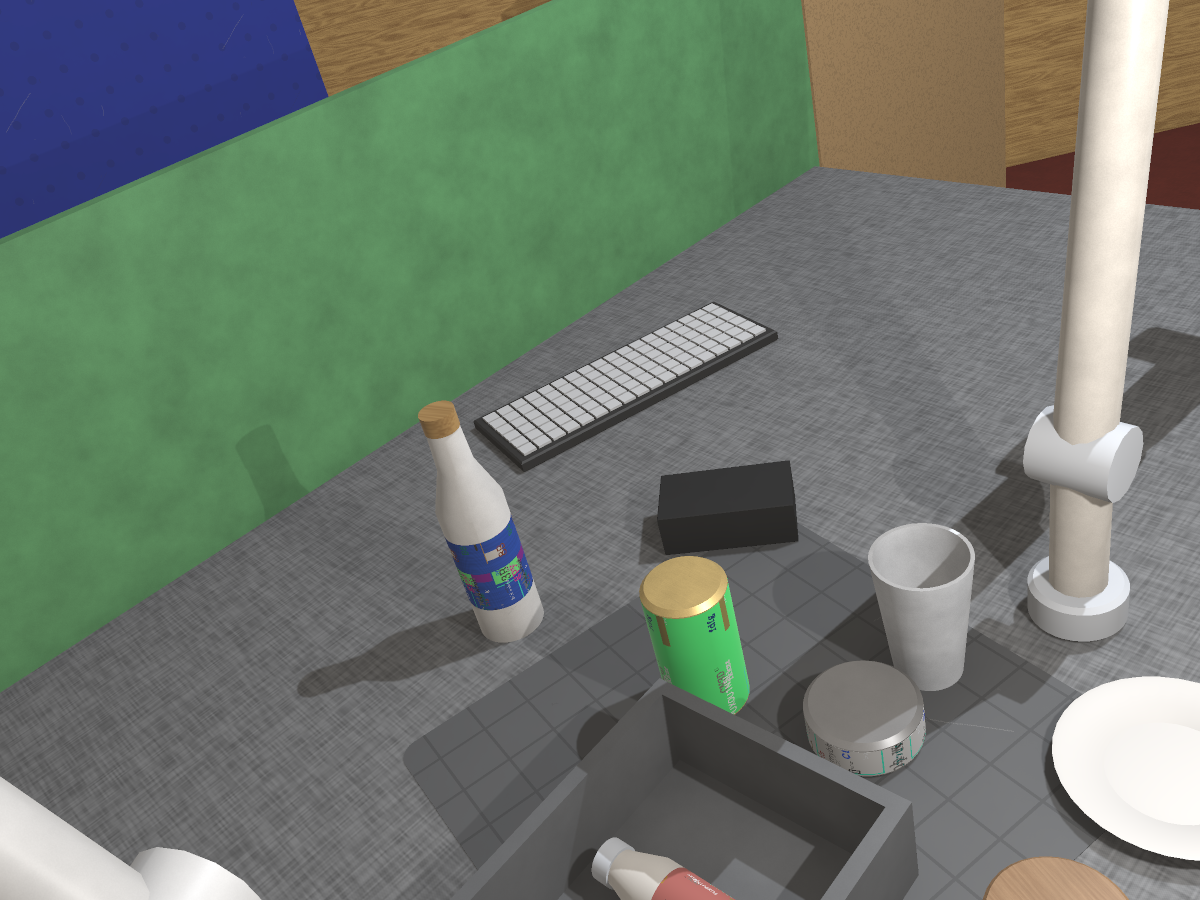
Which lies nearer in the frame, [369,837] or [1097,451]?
[1097,451]

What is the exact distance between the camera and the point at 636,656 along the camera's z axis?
897mm

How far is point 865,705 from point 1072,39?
2981 millimetres

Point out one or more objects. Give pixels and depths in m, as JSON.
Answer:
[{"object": "bottle", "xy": [480, 532], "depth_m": 0.880}]

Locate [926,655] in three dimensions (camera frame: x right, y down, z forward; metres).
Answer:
(0.239, 0.150, 0.772)

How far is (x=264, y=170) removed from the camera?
1.090 metres

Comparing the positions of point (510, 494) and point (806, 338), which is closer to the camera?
point (510, 494)

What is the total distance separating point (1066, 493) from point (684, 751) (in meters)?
0.331

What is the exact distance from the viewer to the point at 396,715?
0.904 metres

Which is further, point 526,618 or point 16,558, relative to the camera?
point 16,558

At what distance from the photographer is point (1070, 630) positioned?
79.9 cm

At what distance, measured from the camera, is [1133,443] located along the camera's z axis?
2.381ft

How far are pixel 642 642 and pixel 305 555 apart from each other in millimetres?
419

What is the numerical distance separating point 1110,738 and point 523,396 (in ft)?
2.478

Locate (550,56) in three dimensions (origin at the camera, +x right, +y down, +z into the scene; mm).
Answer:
(-61, -482, 1295)

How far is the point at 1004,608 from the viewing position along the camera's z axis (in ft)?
2.791

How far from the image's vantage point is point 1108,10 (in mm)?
593

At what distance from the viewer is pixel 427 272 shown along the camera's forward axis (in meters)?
1.260
